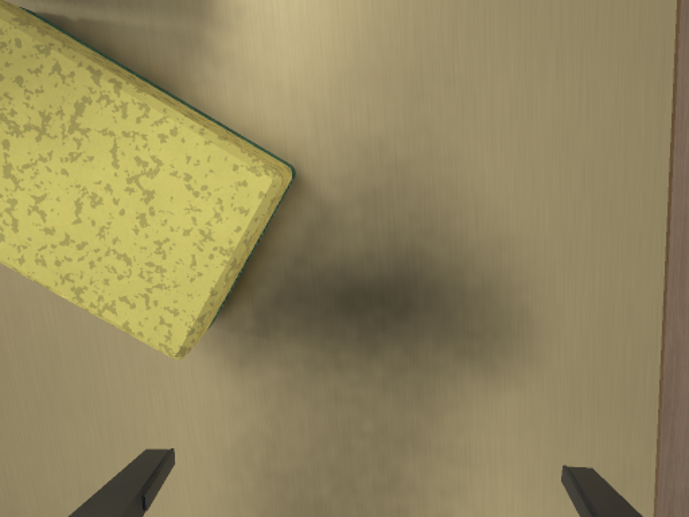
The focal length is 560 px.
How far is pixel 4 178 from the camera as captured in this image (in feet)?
0.44

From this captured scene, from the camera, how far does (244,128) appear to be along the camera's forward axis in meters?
0.15

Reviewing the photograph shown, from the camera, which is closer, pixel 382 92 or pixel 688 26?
pixel 382 92

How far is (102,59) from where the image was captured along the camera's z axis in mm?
140

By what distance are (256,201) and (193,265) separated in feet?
0.07

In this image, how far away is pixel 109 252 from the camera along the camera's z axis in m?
0.14

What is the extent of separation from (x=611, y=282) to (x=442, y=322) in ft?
0.16

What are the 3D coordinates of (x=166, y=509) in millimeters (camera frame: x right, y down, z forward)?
(-58, 82, 183)

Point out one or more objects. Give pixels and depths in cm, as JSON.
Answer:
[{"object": "sponge", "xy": [123, 187], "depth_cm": 13.2}]

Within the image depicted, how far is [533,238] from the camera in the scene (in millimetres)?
158

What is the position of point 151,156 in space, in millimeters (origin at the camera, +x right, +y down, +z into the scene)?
(-45, -24, 131)

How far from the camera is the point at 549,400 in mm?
168

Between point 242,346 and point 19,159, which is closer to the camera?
point 19,159

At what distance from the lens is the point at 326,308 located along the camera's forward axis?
16.5 centimetres

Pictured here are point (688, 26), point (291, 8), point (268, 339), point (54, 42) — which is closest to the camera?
point (54, 42)

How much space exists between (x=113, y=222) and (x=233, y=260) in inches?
1.18

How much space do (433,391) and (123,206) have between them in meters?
0.10

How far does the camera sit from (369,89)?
151 millimetres
